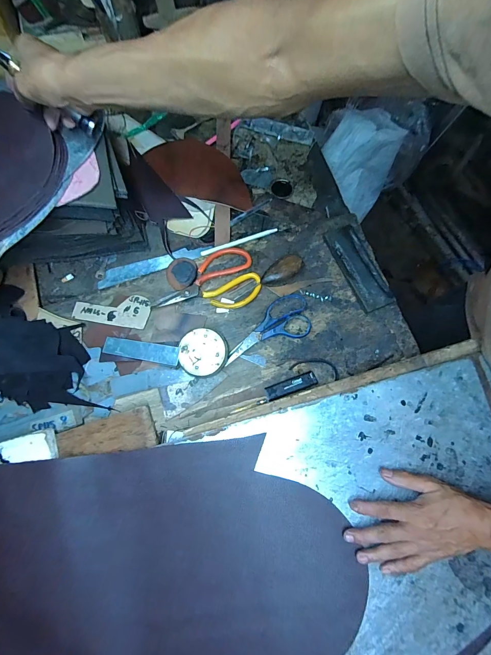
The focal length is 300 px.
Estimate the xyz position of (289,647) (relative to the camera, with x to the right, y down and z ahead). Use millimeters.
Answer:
(57, 415, 362)

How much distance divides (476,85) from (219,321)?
1.223ft

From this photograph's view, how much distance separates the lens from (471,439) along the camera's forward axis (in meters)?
0.413

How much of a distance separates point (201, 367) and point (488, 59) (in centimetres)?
39.7

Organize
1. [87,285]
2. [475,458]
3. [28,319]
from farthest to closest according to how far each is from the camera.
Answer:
[87,285] → [28,319] → [475,458]

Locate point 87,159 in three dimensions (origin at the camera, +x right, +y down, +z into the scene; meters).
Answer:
(-0.226, -0.237, 0.429)

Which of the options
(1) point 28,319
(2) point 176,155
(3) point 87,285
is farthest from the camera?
(2) point 176,155

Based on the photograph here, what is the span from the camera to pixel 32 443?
40.0cm

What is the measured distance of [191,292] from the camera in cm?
49.1

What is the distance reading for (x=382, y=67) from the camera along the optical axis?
22.6 cm

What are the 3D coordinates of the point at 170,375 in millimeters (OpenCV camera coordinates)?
(-121, 78, 465)

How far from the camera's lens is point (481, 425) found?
415 mm

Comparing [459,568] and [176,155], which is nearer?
[459,568]

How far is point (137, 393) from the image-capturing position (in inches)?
18.19

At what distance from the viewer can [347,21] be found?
0.221 metres

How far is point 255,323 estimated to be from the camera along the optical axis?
1.605 feet

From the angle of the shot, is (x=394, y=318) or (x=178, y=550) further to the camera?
(x=394, y=318)

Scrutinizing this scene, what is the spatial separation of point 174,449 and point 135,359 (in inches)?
6.03

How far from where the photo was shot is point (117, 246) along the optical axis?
0.521 metres

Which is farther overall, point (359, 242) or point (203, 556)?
point (359, 242)

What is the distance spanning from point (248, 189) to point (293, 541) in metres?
0.586

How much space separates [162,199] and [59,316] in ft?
0.894

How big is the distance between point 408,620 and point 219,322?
474 millimetres
